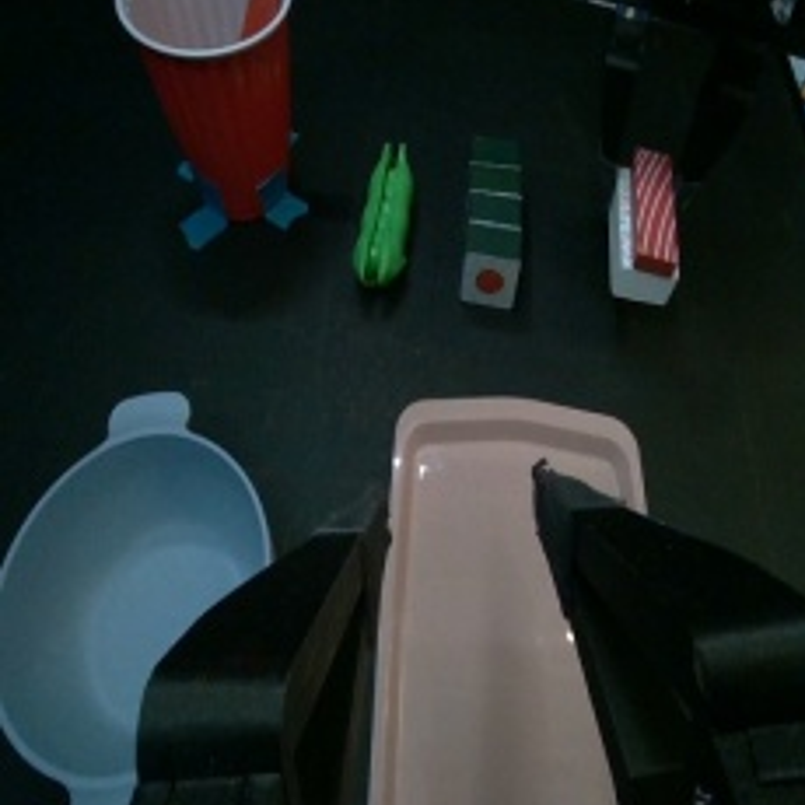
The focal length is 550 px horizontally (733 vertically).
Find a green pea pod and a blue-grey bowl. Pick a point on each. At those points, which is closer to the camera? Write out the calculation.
Green pea pod: at (390, 215), depth ≈ 37.9 cm
Blue-grey bowl: at (124, 600), depth ≈ 28.3 cm
Comparison: 28.3 < 37.9
Closer to the camera: blue-grey bowl
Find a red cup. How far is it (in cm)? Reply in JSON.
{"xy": [211, 89], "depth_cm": 32.6}
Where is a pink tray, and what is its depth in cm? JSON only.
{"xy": [474, 670], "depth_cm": 29.3}
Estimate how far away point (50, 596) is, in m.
0.260
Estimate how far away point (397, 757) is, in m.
0.274
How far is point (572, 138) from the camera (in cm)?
46.7
